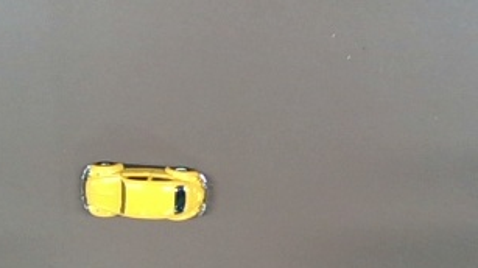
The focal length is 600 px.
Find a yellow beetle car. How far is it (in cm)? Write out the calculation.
Pixel: (115, 190)
Endpoints: (81, 187), (206, 196)
Span in pixels = √((206 - 81)² + (196 - 187)²) = 125 px
Physical span ≈ 11.2 cm
Depth = focal length · physical span / span in pixels = 600 · 11.2 / 125 = 53.8 cm
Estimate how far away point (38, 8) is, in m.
0.53
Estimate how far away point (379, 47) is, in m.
0.53
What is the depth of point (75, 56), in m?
0.53
